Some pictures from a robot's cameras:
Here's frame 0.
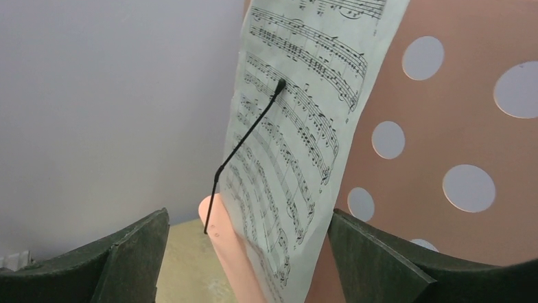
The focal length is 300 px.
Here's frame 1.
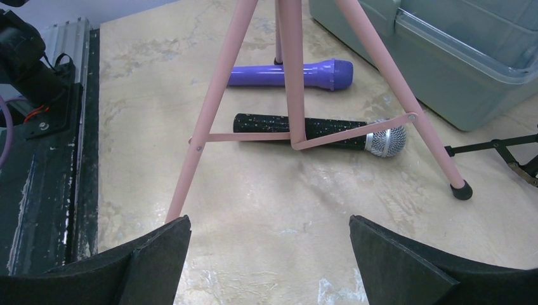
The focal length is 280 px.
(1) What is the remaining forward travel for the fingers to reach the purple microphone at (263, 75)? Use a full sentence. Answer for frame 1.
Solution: Moving straight along its axis, the tool tip reaches the level of the purple microphone at (263, 75) after 34.8 cm.
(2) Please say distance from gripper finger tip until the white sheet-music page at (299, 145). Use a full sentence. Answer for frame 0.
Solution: The distance separating the white sheet-music page at (299, 145) from the fingertips is 7.3 cm.
